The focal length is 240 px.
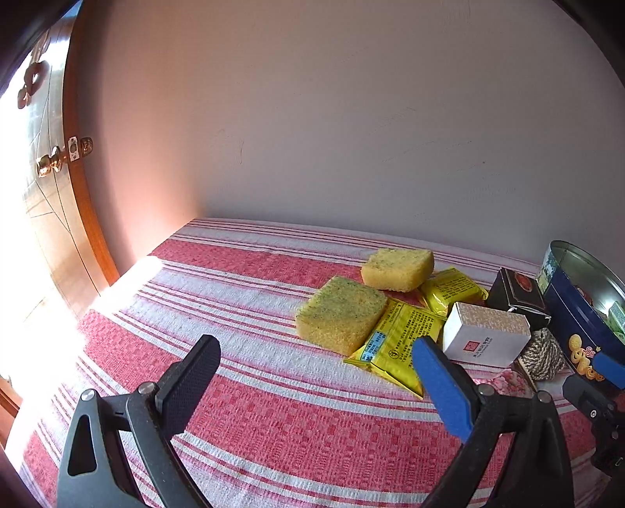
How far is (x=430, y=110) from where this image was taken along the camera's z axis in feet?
0.795

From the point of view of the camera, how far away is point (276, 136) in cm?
32.1

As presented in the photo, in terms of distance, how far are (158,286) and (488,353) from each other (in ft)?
1.135

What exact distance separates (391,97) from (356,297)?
264 mm

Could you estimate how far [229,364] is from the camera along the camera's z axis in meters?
0.169

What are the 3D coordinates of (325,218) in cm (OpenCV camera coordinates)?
(1.9, -7.8, 37.7)

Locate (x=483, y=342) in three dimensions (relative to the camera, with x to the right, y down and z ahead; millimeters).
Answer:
(131, 58, 145)

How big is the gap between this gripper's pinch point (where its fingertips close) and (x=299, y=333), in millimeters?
60

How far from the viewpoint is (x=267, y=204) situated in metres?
0.389

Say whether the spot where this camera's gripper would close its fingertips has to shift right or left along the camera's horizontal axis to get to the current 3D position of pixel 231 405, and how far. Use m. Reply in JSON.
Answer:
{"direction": "left", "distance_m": 0.057}

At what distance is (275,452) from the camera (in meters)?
0.114

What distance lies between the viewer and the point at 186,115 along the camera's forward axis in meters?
0.326

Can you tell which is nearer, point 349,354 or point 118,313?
point 349,354

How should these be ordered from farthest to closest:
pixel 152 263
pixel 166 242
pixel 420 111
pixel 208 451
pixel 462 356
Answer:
pixel 166 242, pixel 152 263, pixel 420 111, pixel 462 356, pixel 208 451

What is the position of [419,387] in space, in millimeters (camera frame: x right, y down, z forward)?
(74, 83, 141)

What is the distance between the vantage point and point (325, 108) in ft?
0.925

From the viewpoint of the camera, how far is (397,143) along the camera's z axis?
28.4 centimetres

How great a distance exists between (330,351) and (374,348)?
1.50 inches

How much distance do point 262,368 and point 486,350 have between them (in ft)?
0.584

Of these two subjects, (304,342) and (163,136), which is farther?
(163,136)

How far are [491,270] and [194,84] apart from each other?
56.1 cm

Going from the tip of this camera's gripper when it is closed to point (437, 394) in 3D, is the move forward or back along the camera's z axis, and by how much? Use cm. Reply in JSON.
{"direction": "back", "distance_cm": 5.4}

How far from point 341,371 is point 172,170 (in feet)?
1.533

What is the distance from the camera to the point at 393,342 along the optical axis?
16.3cm

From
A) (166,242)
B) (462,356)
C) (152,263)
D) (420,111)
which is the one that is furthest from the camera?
(166,242)

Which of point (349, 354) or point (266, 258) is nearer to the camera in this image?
point (349, 354)

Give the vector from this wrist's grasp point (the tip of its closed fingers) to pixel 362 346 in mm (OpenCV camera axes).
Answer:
(36, 23, 37)
